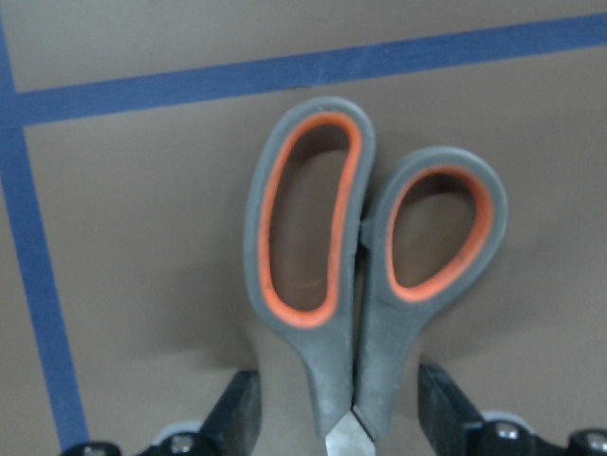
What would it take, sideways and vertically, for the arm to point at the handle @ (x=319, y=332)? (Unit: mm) Left 8 millimetres, up 29 millimetres.
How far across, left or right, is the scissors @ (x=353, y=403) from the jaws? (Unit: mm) Right 4 millimetres.
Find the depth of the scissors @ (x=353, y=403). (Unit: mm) 142 millimetres.
